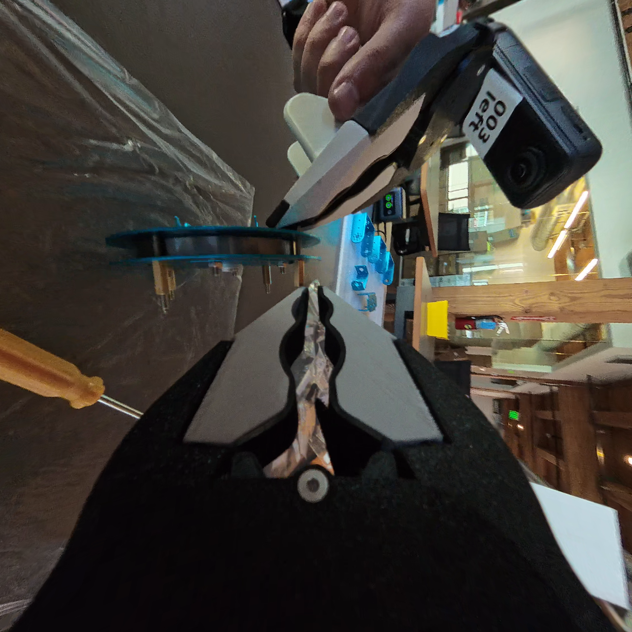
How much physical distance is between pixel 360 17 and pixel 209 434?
0.234 m

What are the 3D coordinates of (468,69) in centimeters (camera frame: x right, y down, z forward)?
(8.1, -13.0, 14.0)

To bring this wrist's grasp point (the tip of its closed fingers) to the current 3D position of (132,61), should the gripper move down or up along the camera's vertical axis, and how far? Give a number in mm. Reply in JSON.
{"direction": "up", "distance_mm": 154}

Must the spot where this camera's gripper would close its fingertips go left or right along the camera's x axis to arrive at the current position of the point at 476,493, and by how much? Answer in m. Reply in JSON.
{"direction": "right", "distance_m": 0.033}

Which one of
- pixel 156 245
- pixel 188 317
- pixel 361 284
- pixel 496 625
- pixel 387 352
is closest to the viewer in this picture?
pixel 496 625

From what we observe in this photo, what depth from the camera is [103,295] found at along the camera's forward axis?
16.1cm

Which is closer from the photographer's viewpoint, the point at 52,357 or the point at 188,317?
the point at 52,357

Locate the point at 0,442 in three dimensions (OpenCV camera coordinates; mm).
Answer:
(-149, 60, 125)

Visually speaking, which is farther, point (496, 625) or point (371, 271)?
point (371, 271)

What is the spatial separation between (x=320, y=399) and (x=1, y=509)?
1.027 ft

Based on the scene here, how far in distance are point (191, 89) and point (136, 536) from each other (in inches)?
11.29

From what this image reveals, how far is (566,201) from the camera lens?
4044 mm

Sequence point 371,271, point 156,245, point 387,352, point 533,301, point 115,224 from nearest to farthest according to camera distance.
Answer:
point 387,352 → point 156,245 → point 115,224 → point 371,271 → point 533,301

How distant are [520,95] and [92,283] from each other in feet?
0.884

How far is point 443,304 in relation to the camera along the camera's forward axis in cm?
148.6

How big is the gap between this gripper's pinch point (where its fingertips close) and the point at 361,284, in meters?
0.357

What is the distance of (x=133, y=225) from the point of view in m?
0.176

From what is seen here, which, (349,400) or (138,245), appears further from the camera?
(138,245)

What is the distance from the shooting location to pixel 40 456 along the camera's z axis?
5.39 inches

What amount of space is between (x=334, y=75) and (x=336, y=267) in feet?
0.994

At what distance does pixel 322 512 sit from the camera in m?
0.048

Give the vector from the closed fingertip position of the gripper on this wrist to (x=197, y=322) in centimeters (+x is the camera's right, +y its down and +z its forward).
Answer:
(-9.7, 2.0, 6.7)

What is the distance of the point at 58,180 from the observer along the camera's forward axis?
143 millimetres

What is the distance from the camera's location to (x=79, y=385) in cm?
14.0

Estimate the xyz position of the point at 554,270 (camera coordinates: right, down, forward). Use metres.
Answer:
(3.607, -0.689, 4.010)

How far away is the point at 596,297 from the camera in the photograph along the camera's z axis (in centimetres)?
205.1

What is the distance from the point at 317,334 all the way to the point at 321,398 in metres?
0.099
